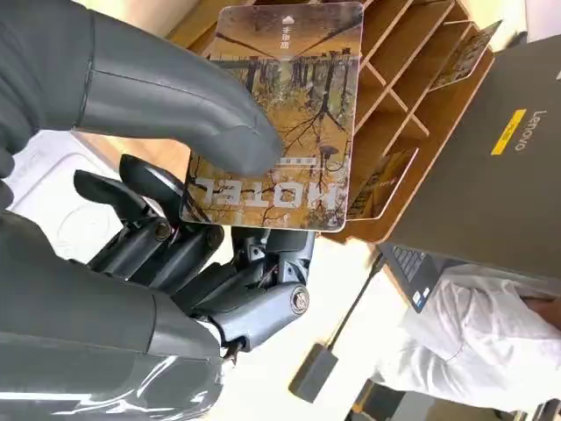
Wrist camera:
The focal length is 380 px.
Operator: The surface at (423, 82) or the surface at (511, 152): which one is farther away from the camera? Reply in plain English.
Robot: The surface at (511, 152) sits farther back.
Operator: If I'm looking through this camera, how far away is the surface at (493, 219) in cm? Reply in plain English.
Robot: Its depth is about 38.9 centimetres.
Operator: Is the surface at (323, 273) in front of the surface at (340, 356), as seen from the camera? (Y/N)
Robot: Y
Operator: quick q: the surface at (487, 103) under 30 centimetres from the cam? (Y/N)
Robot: N
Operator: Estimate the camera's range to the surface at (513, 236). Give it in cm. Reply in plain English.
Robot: Looks like 36.1 centimetres.
